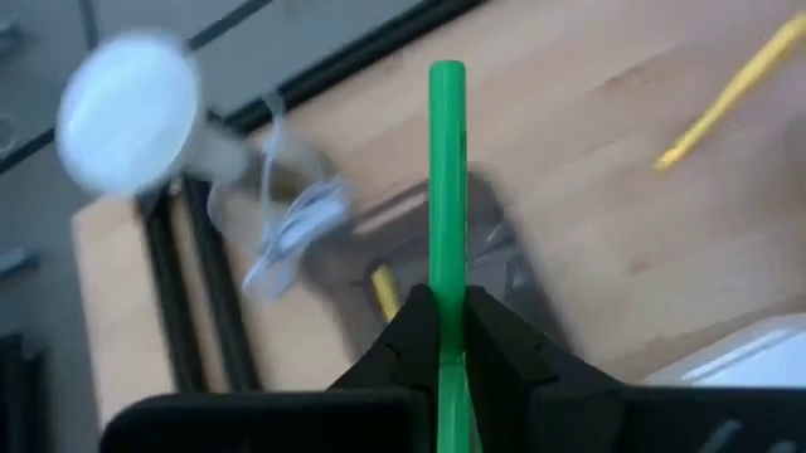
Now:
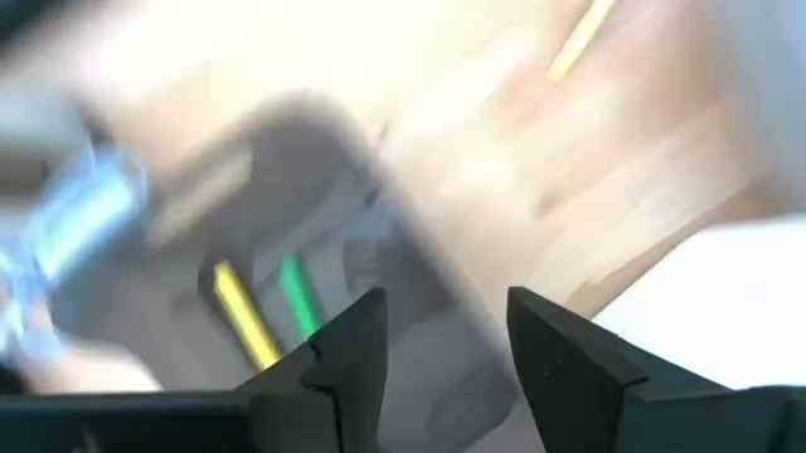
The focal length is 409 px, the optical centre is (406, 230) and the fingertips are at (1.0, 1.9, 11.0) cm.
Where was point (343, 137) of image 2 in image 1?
[494, 186]
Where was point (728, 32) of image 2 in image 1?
out of view
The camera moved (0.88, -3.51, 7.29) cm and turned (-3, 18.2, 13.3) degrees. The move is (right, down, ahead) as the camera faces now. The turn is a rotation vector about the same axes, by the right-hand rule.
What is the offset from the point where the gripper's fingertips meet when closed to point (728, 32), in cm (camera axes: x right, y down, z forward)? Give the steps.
Match in image 1: out of view, so can't triangulate
Depth: about 22.2 cm
Right of the camera: about 17.7 cm
Down from the camera: about -10.9 cm
From the fingertips = (right, down, depth) - fingertips = (17.7, -10.9, 22.2) - (1.0, 1.9, 11.0) = (16.7, -12.8, 11.2) cm
Between the fingers? no
